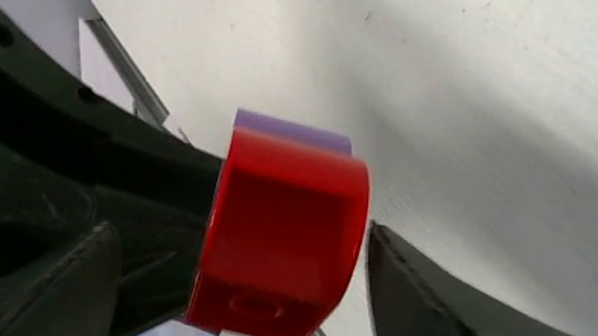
The red curved lego lies roughly two centimetres from the fingertips.
